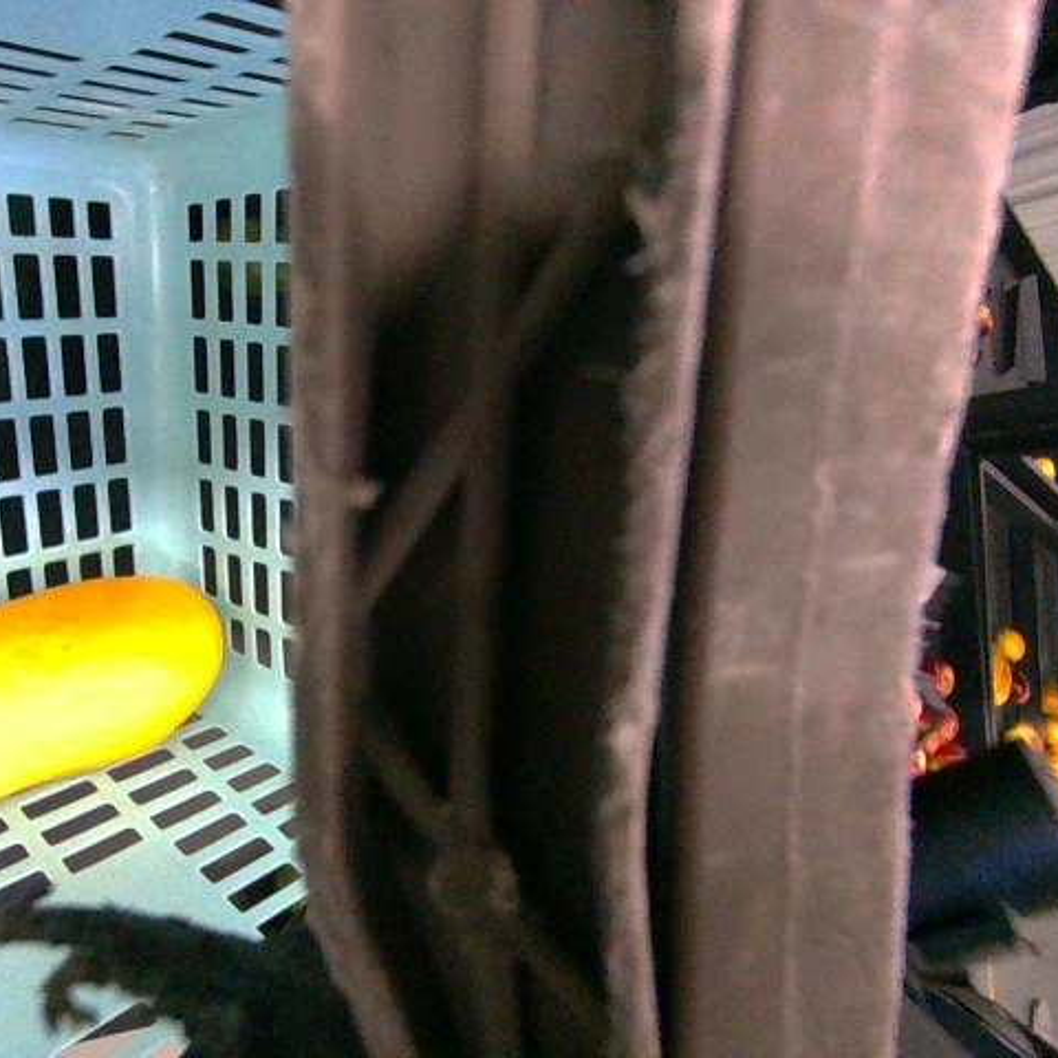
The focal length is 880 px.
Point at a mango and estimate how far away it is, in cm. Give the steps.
Location: (49, 691)
Edge pixels: (17, 599), (73, 774)
Span in pixels = sqrt((73 - 17)^2 + (774 - 599)^2) = 184 px
Physical span ≈ 6.3 cm
Depth = focal length * physical span / span in pixels = 880 * 6.3 / 184 = 30.1 cm
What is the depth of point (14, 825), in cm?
28.4
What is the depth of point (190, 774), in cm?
31.7
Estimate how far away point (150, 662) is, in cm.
31.1
